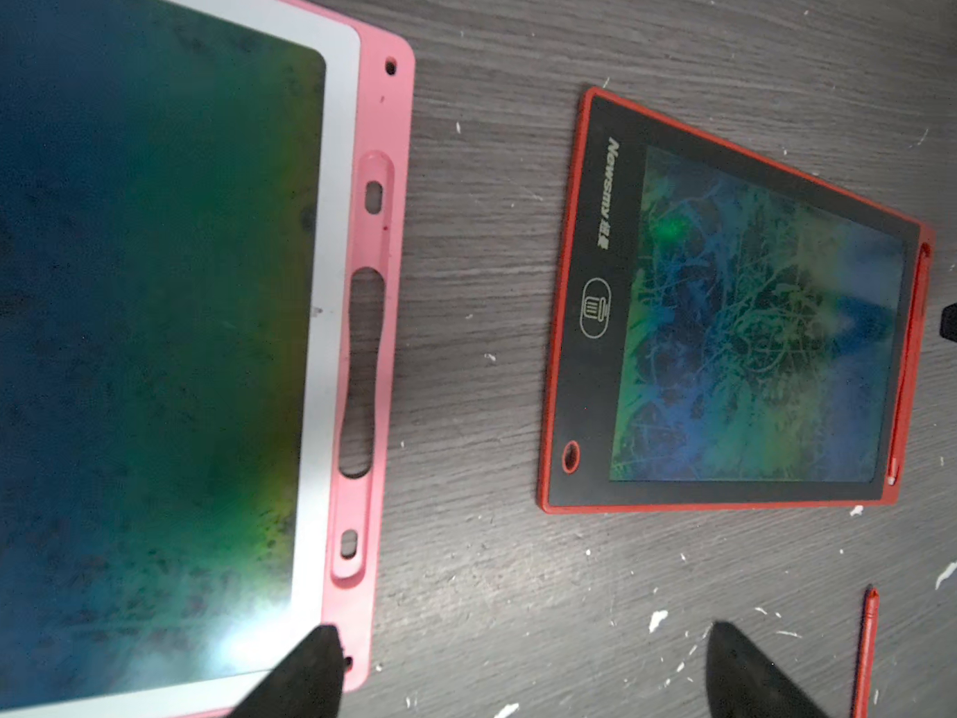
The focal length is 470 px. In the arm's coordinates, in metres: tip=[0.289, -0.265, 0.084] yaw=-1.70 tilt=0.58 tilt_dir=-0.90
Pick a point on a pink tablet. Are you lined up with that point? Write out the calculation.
Pink tablet: at (383, 349)
Going straight down, the gripper lands at: (426, 542)
Gap right in the picture: about -0.014 m
Gap up in the picture: about 0.060 m
Picture right, in the arm's axes = (cos(yaw), sin(yaw)) = (cos(-1.70), sin(-1.70)) = (-0.129, -0.992)
Picture up, in the arm's axes = (-sin(yaw), cos(yaw)) = (0.992, -0.129)
Move = gap right * picture right + gap up * picture up = -0.014 * (-0.129, -0.992) + 0.060 * (0.992, -0.129) = (0.061, 0.006) m
New position = tip + move = (0.289, -0.265) + (0.061, 0.006) = (0.350, -0.259) m
Distance to move = sqrt(0.061^2 + 0.006^2) = 0.061 m
Lined up (within 0.02 m)? 0.061 >= 0.02, so no
